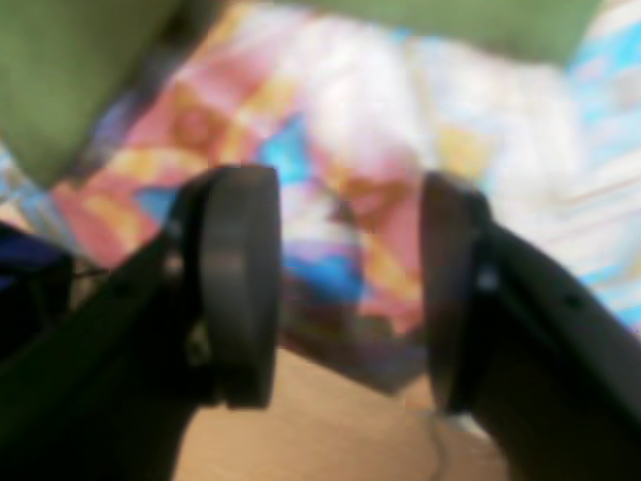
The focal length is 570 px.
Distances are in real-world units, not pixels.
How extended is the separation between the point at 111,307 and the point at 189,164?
5.9cm

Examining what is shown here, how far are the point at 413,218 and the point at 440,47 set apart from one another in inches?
1.45

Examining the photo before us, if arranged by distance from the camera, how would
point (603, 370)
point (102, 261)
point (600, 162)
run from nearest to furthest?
point (603, 370) → point (600, 162) → point (102, 261)

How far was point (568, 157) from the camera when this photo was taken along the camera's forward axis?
0.118 metres

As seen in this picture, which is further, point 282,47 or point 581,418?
point 282,47

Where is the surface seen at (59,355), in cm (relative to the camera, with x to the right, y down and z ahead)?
(-3.3, 1.4, 7.1)

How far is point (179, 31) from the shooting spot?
12.4 centimetres

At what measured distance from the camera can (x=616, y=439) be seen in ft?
0.194

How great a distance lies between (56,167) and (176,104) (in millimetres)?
34

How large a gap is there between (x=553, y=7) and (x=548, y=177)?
1.34 inches

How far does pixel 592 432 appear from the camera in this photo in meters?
0.063

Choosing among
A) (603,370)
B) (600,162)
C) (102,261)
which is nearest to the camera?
(603,370)

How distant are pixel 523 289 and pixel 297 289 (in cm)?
6.7

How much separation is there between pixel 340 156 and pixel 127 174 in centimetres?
5.2

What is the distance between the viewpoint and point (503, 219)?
4.88 inches

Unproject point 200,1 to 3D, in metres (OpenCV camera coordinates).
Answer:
(-0.025, -0.051, 0.121)

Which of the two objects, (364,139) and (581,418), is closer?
(581,418)

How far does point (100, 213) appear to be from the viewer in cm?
14.1

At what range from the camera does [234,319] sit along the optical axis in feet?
0.284

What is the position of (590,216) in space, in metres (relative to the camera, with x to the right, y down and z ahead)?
(0.059, -0.005, 0.121)

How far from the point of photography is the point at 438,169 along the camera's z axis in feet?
0.402

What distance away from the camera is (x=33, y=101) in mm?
131
